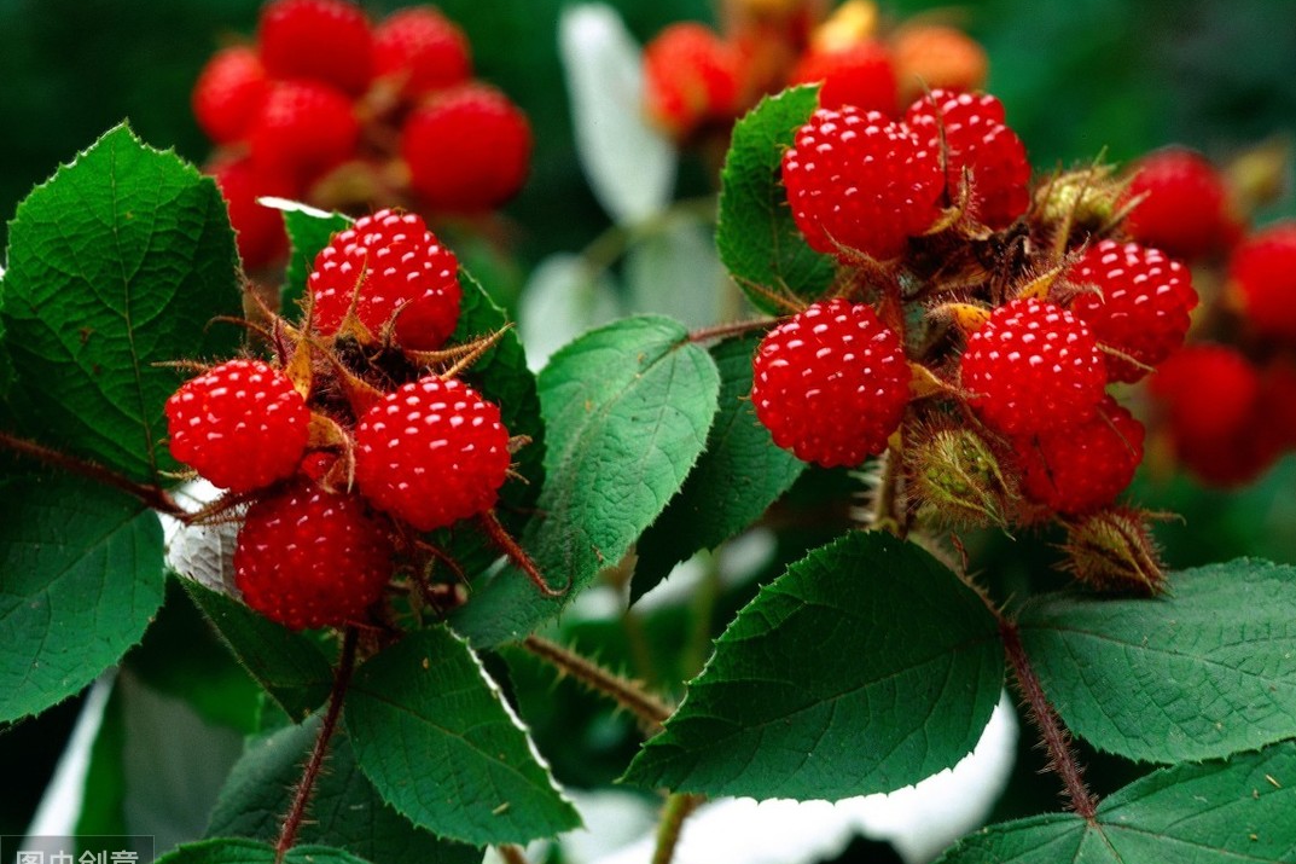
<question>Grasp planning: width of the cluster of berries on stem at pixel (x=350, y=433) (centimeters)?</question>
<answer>3.1 centimeters</answer>
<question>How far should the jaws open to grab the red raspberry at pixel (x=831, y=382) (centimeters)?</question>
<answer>1.4 centimeters</answer>
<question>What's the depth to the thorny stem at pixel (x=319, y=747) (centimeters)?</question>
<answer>21.6 centimeters</answer>
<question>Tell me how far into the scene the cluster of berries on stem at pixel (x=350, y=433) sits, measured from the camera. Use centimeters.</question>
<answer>21.3 centimeters</answer>
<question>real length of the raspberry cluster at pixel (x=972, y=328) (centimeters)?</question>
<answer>5.2 centimeters</answer>
